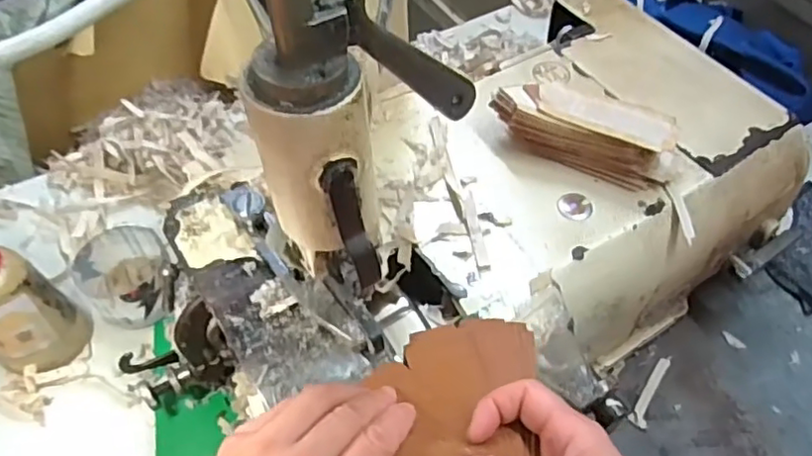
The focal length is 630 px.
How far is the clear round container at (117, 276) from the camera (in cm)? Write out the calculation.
Opposite edges: (71, 274), (176, 274)
Actual span ≈ 8.6 cm
Apparent span = 176 − 71 = 105 px
Depth = focal length × actual span ÷ apparent span = 630 × 8.6 ÷ 105 = 51.6 cm
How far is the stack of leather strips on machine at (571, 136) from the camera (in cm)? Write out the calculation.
Opposite edges: (493, 95), (673, 160)
Actual span ≈ 13.8 cm
Apparent span = √((673 − 493)² + (160 − 95)²) = 191 px
Depth = focal length × actual span ÷ apparent span = 630 × 13.8 ÷ 191 = 45.5 cm
